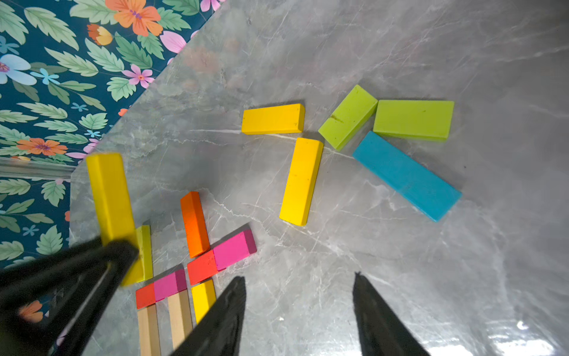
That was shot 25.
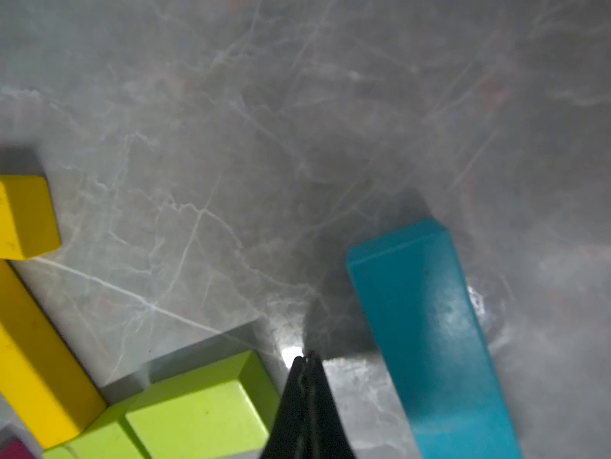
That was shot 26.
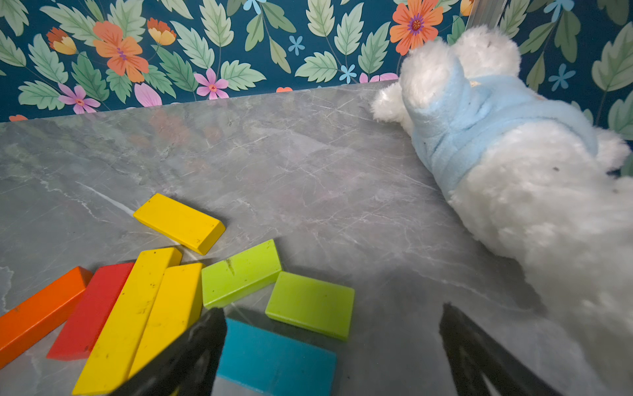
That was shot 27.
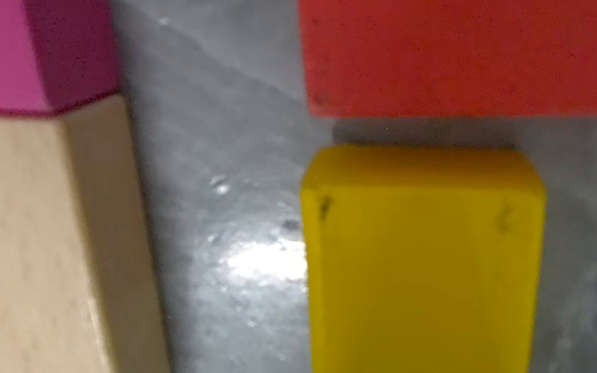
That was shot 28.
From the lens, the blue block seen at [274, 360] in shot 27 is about 14.2 centimeters away.
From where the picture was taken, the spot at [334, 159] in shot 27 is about 27.9 centimeters away.
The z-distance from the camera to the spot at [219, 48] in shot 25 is 34.7 centimeters.
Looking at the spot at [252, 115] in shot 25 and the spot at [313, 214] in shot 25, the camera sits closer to the spot at [313, 214] in shot 25.
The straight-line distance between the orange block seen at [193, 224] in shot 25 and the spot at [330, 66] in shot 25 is 28.0 centimeters.
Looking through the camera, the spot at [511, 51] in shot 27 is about 17.6 centimeters away.
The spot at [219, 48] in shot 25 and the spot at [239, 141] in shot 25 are 17.3 centimeters apart.
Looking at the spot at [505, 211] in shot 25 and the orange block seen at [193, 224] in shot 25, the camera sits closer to the spot at [505, 211] in shot 25.
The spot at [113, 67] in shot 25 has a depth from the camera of 41.2 centimeters.
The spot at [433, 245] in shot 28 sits 6.2 centimeters from the camera.
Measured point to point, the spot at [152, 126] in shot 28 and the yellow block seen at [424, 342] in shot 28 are 5.0 centimeters apart.
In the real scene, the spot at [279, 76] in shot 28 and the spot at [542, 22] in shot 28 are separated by 3.7 centimeters, point to point.
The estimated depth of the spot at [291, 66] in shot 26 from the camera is 7.9 centimeters.
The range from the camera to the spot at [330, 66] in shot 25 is 23.9 centimeters.
